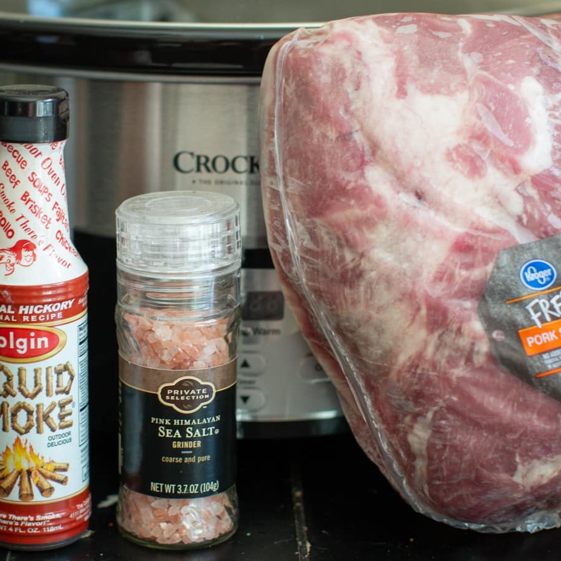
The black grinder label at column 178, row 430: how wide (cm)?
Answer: 4.5 cm, roughly.
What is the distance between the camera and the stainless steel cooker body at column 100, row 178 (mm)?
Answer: Somewhere near 603 mm.
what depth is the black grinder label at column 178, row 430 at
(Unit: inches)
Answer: Around 22.1 in.
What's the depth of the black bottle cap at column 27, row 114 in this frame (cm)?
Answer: I'd estimate 52.8 cm.
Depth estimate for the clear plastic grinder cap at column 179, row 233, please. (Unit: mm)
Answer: The camera is 549 mm from the clear plastic grinder cap at column 179, row 233.
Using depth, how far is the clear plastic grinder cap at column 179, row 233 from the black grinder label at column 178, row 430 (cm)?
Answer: Roughly 7.8 cm in a straight line.
